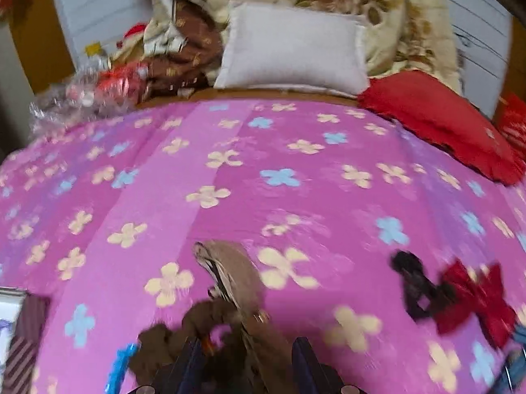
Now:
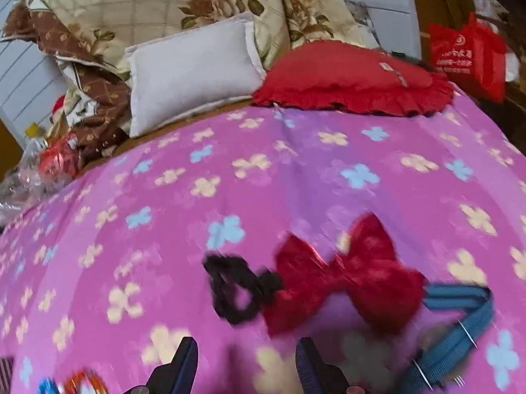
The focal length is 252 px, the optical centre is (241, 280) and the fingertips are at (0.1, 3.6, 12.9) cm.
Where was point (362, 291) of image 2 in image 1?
[490, 315]
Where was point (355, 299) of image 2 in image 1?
[483, 320]
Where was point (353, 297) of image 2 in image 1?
[481, 318]
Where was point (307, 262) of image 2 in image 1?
[467, 284]
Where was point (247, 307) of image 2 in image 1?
[426, 309]
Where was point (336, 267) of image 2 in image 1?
[478, 293]
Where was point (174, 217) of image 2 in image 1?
[332, 194]
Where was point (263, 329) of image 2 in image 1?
[432, 328]
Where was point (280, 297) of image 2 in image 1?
[451, 306]
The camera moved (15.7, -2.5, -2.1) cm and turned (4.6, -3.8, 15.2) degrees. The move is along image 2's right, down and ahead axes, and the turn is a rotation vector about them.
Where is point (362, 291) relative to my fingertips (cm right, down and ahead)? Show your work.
Same point in image 1: (490, 315)
Lens distortion: too large to triangulate
Depth by eye ≈ 14.3 cm
Right of the camera ≈ 7.4 cm
Down from the camera ≈ 0.7 cm
From the fingertips = (right, down, depth) - fingertips = (7.4, 0.7, 14.3) - (0.1, 3.6, 12.9) = (7.3, -2.9, 1.4) cm
Between the fingers? no
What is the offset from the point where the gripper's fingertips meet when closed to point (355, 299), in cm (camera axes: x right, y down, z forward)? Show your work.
Same point in image 1: (483, 320)
Lens distortion: too large to triangulate
Depth by eye ≈ 14.8 cm
Right of the camera ≈ 7.2 cm
Down from the camera ≈ 1.2 cm
From the fingertips = (right, down, depth) - fingertips = (7.2, 1.2, 14.8) - (0.1, 3.6, 12.9) = (7.1, -2.4, 1.9) cm
Between the fingers? no
